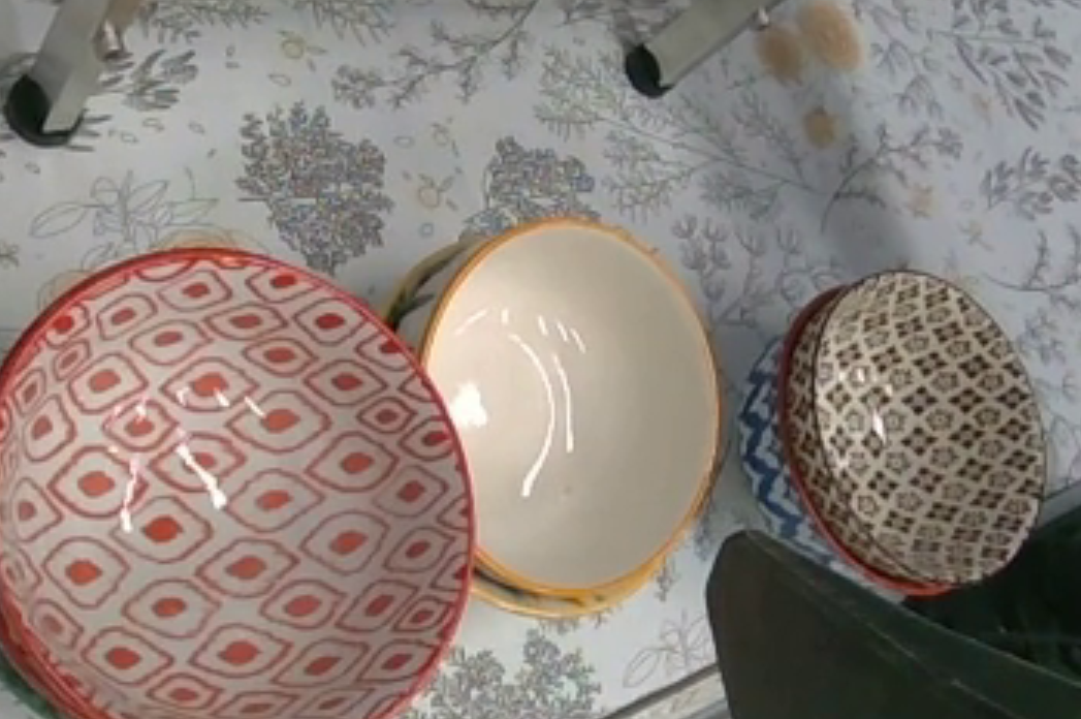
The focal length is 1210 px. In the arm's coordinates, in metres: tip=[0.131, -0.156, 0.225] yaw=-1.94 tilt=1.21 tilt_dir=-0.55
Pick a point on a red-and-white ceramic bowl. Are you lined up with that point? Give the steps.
Red-and-white ceramic bowl: at (221, 506)
Spot straight below the gripper: (77, 652)
Gap right in the image ≈ 0.040 m
Gap up in the image ≈ 0.041 m
Image right, in the arm's axes = (cos(yaw), sin(yaw)) = (cos(-1.94), sin(-1.94)) = (-0.361, -0.933)
Image up, in the arm's axes = (-sin(yaw), cos(yaw)) = (0.933, -0.361)
Move = gap right · image right + gap up · image up = 0.040 · (-0.361, -0.933) + 0.041 · (0.933, -0.361) = (0.024, -0.052) m
Target = tip + move = (0.131, -0.156) + (0.024, -0.052) = (0.155, -0.208) m
Length of the move = √(0.024² + (-0.052)²) = 0.057 m
Lined up (within 0.02 m)? 0.057 ≥ 0.02, so no
